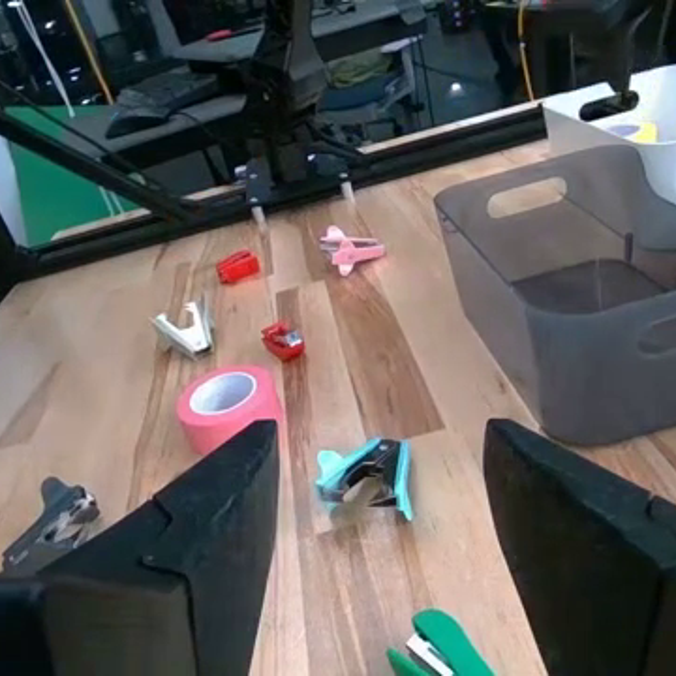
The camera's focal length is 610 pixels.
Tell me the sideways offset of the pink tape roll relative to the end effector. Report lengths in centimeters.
Left by 7.5 cm.

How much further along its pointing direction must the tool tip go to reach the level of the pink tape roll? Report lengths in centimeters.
25.1 cm.

